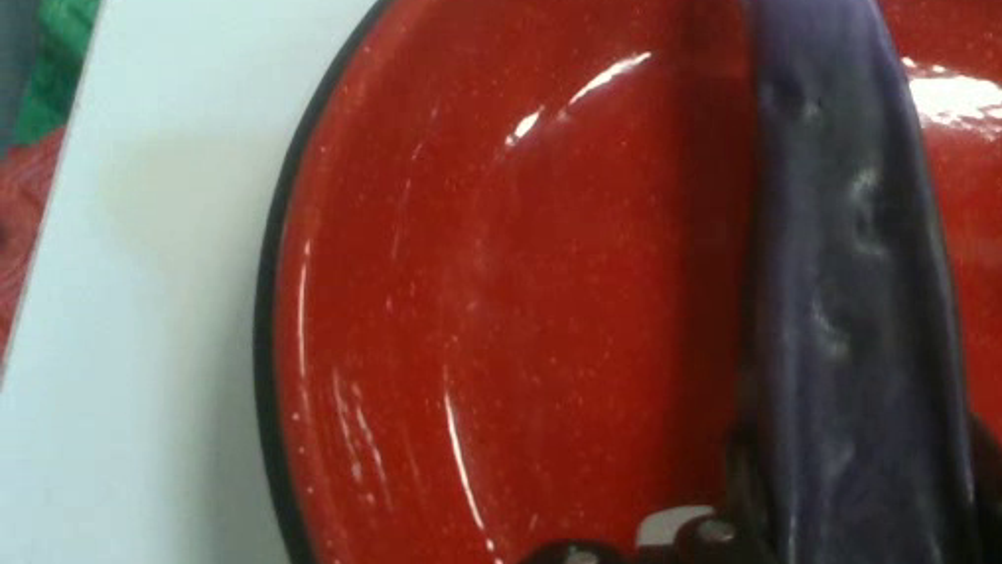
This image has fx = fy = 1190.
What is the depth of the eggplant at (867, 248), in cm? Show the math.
True size ≈ 3.0 cm
Edges: (757, 258), (941, 243)
Size in pixels = √((941 − 757)² + (258 − 243)²) = 185 px
Depth = focal length × true size / size in pixels = 1190 × 3.0 / 185 = 19.3 cm
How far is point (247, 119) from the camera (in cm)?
24.8
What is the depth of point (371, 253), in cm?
21.6
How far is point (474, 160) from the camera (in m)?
0.24
